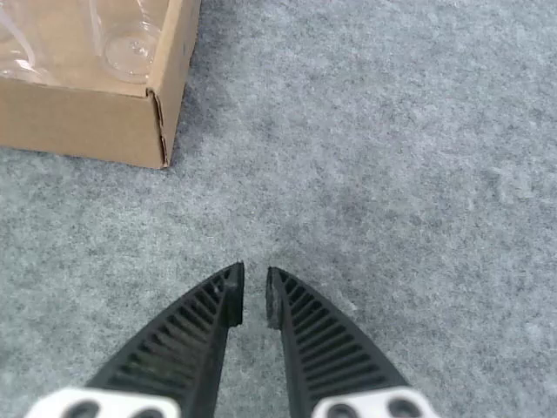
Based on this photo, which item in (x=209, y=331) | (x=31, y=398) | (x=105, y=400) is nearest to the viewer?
(x=105, y=400)

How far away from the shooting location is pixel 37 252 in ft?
0.528

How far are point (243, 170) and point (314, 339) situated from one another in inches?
4.26

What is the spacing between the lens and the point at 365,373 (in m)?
0.090

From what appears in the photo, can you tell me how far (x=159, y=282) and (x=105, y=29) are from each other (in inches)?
4.96

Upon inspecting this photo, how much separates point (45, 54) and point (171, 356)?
165mm

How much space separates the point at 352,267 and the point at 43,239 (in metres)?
0.133

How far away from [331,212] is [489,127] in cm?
11.4

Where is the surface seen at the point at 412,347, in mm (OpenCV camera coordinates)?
(55, 61, 174)

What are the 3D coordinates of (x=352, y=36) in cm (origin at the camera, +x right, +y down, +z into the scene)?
(3.9, -10.3, 23.5)

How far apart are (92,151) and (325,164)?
107mm

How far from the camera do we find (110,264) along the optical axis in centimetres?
16.5

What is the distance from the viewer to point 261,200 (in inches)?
7.35

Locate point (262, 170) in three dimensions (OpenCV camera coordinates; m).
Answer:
(-0.012, -0.019, 0.192)

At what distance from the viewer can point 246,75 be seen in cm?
21.1

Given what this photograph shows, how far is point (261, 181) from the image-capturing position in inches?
7.49

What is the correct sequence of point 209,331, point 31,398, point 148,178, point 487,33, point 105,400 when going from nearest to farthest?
1. point 105,400
2. point 209,331
3. point 31,398
4. point 148,178
5. point 487,33

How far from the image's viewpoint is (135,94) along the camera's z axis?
13.5cm

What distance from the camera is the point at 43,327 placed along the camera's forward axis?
5.95 inches

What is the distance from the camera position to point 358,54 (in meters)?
0.230

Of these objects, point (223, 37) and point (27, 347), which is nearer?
point (27, 347)

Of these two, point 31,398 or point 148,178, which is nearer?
point 31,398
